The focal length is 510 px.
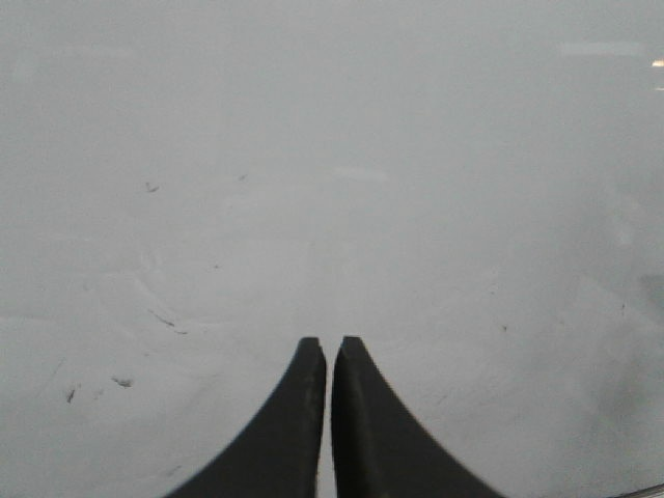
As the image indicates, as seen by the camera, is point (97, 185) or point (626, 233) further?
point (626, 233)

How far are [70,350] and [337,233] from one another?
0.337 feet

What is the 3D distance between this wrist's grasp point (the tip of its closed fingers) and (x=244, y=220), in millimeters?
88

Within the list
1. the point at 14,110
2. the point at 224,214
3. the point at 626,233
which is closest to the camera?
the point at 14,110

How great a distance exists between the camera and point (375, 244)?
0.692 feet

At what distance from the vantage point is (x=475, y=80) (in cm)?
21.3

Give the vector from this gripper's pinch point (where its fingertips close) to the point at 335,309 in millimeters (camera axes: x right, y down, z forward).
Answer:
(2, 0, 92)

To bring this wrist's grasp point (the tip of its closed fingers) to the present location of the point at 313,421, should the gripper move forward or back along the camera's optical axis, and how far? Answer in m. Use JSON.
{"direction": "back", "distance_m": 0.038}

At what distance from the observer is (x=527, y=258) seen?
239 mm

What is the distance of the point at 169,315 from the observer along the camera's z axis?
0.606 ft

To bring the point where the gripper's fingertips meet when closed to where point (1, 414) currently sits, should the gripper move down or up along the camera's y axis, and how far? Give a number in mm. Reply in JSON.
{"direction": "down", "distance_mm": 29}

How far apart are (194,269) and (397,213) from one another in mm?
84

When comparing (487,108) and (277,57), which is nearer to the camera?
(277,57)

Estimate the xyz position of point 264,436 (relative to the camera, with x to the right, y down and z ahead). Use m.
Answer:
(-0.010, 0.030, 0.074)

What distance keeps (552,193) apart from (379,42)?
0.109 meters

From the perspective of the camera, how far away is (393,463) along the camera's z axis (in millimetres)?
68

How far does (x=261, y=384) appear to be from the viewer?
20.4cm

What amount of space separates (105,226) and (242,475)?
5.14 inches

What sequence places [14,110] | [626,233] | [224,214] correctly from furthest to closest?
[626,233] → [224,214] → [14,110]

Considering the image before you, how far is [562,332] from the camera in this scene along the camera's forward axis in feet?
0.834

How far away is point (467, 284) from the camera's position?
23.0cm

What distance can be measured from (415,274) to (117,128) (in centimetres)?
12.9

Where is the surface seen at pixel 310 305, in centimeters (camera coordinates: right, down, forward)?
(-0.9, 3.1, 20.4)

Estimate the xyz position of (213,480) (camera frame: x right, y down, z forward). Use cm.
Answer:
(-1.5, 3.1, 6.3)

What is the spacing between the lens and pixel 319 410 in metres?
0.083

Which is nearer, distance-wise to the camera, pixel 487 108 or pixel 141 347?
pixel 141 347

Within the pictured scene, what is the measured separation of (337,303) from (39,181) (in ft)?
0.376
